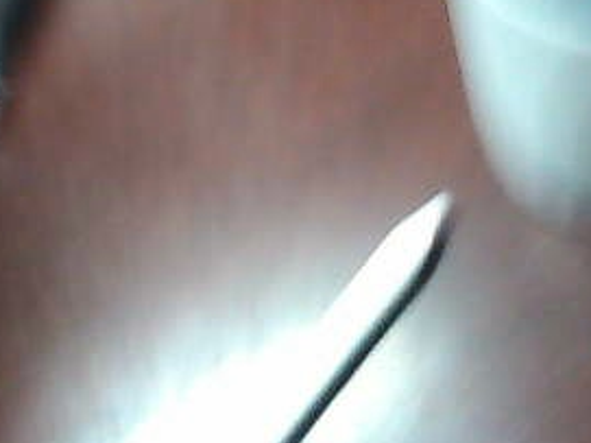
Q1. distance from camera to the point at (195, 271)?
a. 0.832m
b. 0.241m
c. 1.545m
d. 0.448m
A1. b

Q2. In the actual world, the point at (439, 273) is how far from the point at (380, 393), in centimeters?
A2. 3.0cm

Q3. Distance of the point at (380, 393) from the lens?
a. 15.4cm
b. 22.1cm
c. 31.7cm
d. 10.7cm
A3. b

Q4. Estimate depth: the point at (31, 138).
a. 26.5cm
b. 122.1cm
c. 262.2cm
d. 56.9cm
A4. a

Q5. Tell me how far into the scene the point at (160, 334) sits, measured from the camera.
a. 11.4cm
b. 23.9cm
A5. b

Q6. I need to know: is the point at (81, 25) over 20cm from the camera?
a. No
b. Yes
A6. b

